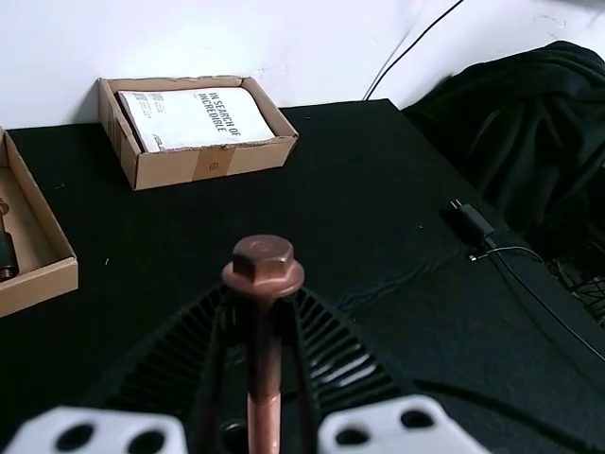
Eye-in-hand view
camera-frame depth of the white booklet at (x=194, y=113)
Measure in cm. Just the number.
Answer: 42.0
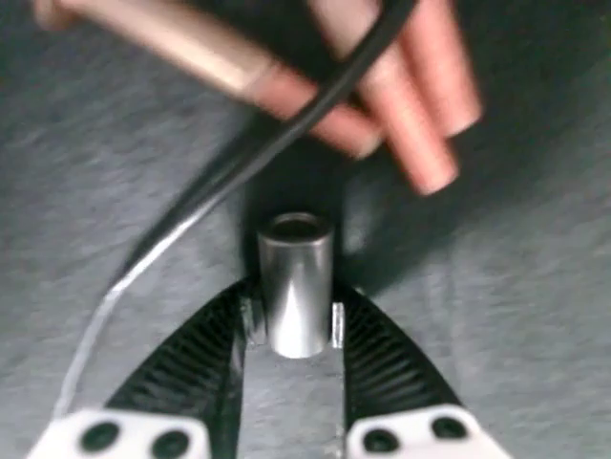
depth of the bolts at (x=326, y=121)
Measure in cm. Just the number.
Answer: 10.4
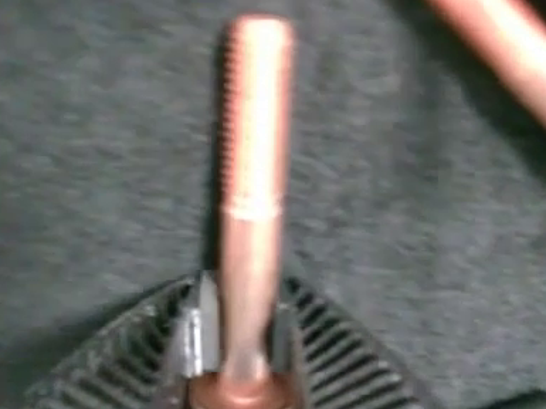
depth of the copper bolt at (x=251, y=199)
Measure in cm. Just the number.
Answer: 11.4
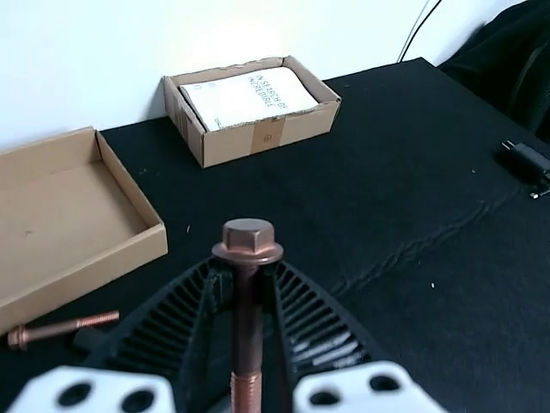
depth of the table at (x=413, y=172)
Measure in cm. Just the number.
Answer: 45.5
